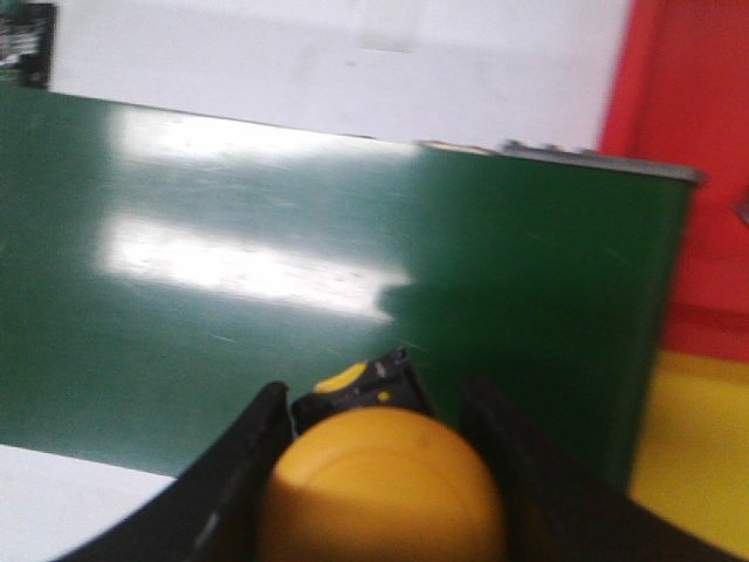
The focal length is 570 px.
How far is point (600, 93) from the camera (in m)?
0.29
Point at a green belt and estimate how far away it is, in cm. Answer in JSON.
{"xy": [234, 259], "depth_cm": 23.4}
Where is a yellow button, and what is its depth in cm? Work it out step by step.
Pixel: (386, 486)
Edges: (269, 484), (493, 484)
Span in pixels = 493 − 269 = 224 px
True span ≈ 3.3 cm
Depth = focal length × true span ÷ span in pixels = 570 × 3.3 ÷ 224 = 8.4 cm
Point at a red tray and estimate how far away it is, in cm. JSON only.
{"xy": [709, 100], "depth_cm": 28.7}
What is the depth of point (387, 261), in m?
0.23
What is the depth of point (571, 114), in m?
0.29
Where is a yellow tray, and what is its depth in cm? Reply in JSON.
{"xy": [689, 452], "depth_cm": 27.8}
